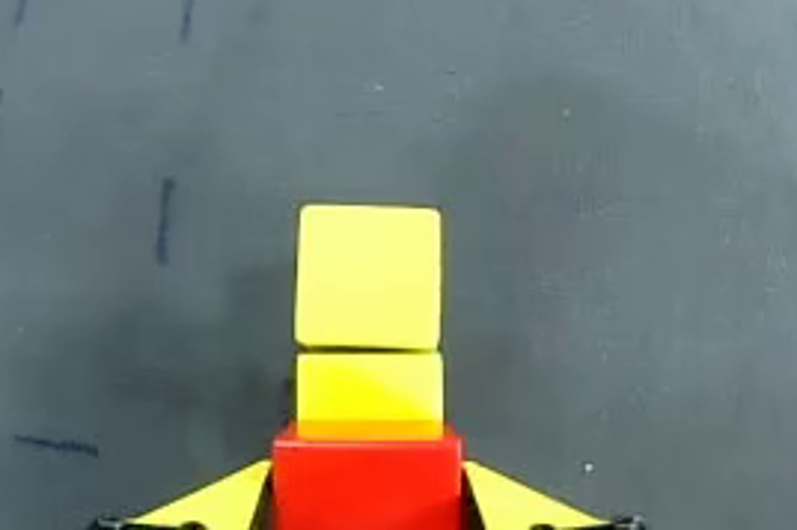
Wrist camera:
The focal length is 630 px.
Set the gripper width for the yellow cube located at 367,257: how wide is it?

I'd say 3.0 cm.

Given the red cube located at 367,510 and the yellow cube located at 367,257, return the one farther from the camera.

The yellow cube is the farther one.

